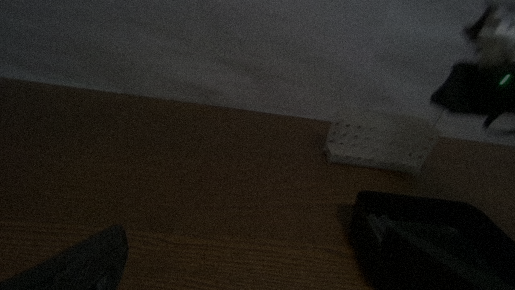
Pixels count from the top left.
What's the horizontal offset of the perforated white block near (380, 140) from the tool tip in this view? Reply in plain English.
About 22.1 cm to the right, I think.

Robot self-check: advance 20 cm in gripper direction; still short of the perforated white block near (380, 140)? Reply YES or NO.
YES

